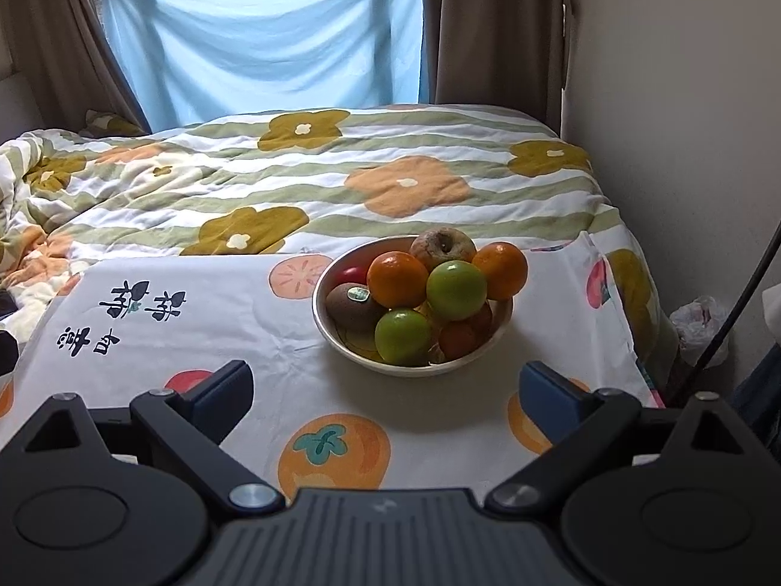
Planning a pinch grasp on the orange near (395, 277): how wide is it? Use a full sentence. -> Width-wise, the orange near (395, 277) comes in at 2.2 in.
Does a 1.1 in opening suffice to grasp the green fruit near (455, 285) across its width? (Y/N) -> N
What distance is the bowl from the camera at? Use a full sentence. -> Looking through the camera, the bowl is about 18.1 in away.
